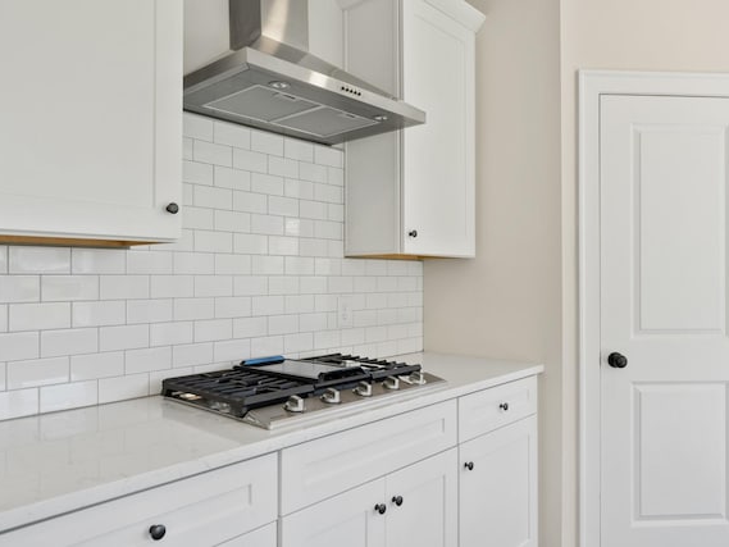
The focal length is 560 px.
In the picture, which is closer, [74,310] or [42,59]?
[42,59]

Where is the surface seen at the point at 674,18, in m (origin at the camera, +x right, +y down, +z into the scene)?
(1.40, -1.15, 2.48)

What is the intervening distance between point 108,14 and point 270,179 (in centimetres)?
85

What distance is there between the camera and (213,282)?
1962 mm

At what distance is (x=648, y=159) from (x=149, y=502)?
237 centimetres

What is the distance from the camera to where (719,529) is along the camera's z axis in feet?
8.06

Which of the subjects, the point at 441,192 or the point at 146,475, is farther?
the point at 441,192

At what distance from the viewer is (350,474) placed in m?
1.53

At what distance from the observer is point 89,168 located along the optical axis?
135 centimetres

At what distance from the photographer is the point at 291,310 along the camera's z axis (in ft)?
7.32

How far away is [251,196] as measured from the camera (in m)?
2.08

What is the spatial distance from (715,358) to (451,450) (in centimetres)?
139

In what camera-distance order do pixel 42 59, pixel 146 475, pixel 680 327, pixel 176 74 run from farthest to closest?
1. pixel 680 327
2. pixel 176 74
3. pixel 42 59
4. pixel 146 475

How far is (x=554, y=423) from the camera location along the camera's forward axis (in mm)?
2436

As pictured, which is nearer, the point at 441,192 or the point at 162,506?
the point at 162,506

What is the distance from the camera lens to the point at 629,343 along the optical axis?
8.06 feet

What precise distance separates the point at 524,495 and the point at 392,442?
98 centimetres

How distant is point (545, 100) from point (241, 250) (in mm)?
1493

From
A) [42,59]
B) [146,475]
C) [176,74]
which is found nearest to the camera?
[146,475]

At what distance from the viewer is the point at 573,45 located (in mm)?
2491

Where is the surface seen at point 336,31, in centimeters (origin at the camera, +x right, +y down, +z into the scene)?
(-12, -104, 241)

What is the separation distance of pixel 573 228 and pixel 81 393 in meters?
2.01

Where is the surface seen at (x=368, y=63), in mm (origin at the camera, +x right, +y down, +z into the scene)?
(17, -879, 2344)
